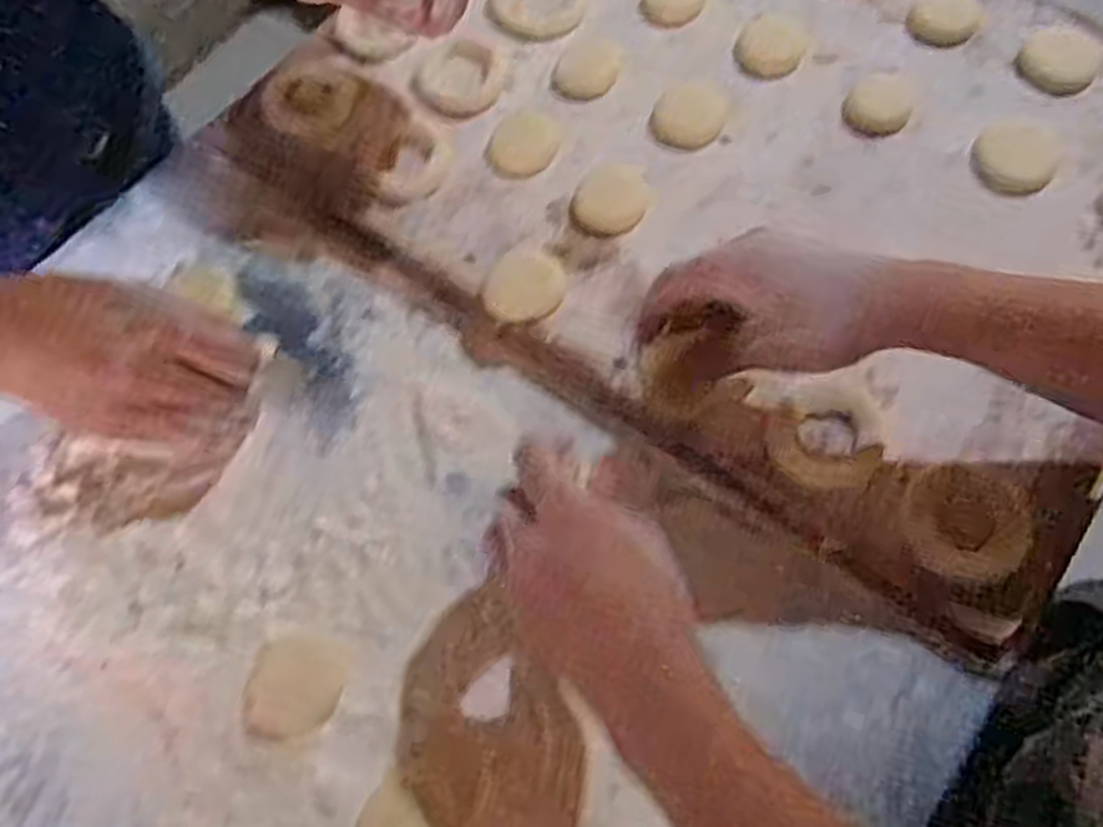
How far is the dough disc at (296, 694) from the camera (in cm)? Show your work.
Edge pixels: (245, 682), (349, 682)
Real size ~ 5.5 cm
Size in the image = 349 - 245 = 104 px
Focal length ~ 960 px
Depth = focal length * real size / size in the image = 960 * 5.5 / 104 = 50.8 cm
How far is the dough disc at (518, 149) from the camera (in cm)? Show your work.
Edge pixels: (487, 145), (560, 145)
Real size ~ 5.0 cm
Size in the image = 560 - 487 = 73 px
Depth = focal length * real size / size in the image = 960 * 5.0 / 73 = 65.8 cm
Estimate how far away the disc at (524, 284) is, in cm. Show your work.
Edge pixels: (482, 286), (567, 285)
Real size ~ 5.3 cm
Size in the image = sqrt((567 - 482)**2 + (286 - 285)**2) = 85 px
Depth = focal length * real size / size in the image = 960 * 5.3 / 85 = 59.9 cm
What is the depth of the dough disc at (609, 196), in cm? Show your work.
Edge pixels: (570, 201), (650, 201)
Real size ~ 5.2 cm
Size in the image = 650 - 570 = 80 px
Depth = focal length * real size / size in the image = 960 * 5.2 / 80 = 62.4 cm
